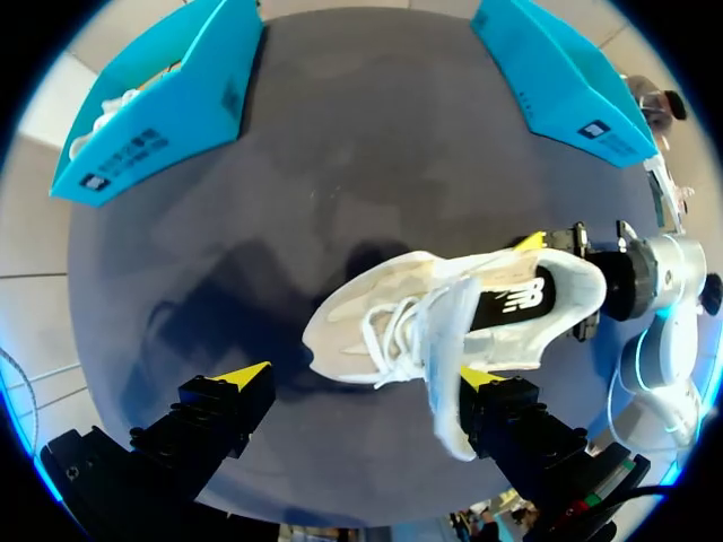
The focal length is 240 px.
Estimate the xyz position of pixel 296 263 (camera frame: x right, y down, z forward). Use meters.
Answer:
(-0.065, -0.013, 0.240)

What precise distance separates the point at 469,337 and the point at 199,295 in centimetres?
30.2

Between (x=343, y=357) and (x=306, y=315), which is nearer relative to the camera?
(x=343, y=357)

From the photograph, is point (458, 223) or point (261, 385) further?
point (458, 223)

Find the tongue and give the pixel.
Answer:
[445, 390]

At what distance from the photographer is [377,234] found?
0.790 feet

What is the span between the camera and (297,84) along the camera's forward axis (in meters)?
0.233

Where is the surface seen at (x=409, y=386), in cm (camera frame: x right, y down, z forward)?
(5.6, 12.4, 24.5)

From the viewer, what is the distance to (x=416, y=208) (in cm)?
24.1

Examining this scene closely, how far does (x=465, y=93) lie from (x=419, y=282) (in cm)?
28.7

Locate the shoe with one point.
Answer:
(429, 317)

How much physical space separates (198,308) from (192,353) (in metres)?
0.064

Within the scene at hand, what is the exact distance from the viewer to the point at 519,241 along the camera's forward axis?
24.3 centimetres

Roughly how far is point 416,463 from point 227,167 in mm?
456

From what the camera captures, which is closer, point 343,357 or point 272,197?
point 343,357

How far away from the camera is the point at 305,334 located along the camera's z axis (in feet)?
0.628

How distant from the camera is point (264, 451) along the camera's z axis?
245 millimetres

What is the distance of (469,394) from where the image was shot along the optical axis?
0.081 m

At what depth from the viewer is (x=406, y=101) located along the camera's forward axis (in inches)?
9.32
